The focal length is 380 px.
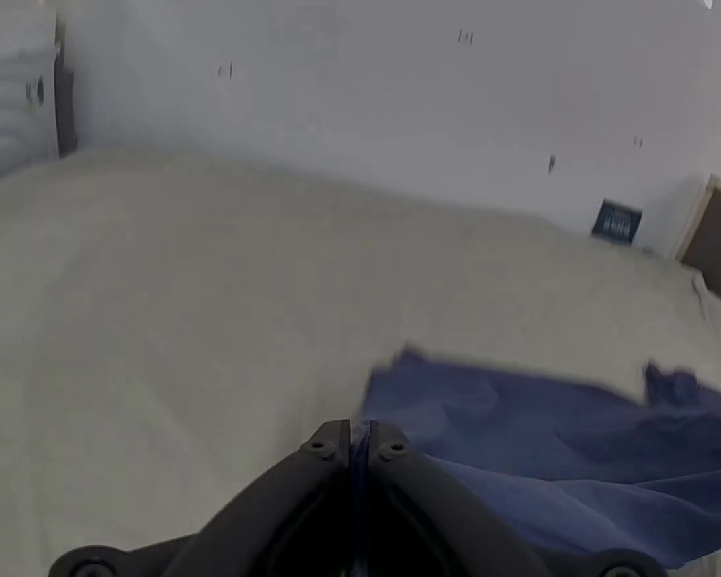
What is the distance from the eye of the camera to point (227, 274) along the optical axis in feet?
1.75

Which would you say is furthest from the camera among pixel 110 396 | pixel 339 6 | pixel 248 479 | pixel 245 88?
pixel 245 88

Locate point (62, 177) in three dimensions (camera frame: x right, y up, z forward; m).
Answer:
(-0.738, 0.261, 0.706)

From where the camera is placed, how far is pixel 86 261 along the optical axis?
48.7 cm

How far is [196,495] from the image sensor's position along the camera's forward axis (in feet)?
0.90

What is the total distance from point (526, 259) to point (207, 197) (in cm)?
70.6

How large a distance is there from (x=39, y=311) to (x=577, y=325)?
0.83 m

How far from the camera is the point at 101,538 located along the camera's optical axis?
0.700 ft

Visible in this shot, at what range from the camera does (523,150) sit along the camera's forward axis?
0.97 m

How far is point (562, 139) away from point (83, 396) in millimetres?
1205

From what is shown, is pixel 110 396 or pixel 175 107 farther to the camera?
pixel 175 107

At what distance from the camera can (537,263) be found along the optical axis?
0.76m

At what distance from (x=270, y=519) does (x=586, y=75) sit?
1185 millimetres

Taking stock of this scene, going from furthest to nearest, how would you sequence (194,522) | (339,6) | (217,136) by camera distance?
(217,136) → (339,6) → (194,522)

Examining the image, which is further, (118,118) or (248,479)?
(118,118)

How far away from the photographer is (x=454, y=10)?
2.545 ft

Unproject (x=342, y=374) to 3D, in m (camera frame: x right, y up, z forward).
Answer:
(-0.020, -0.098, 0.420)

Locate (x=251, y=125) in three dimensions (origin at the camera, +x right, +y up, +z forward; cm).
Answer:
(-32.3, 47.5, 100.0)

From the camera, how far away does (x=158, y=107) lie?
3.224 feet

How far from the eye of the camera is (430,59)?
0.86 meters

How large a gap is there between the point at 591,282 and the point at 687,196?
731 millimetres

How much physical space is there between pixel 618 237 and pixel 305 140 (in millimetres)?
1069

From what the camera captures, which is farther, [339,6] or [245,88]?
[245,88]
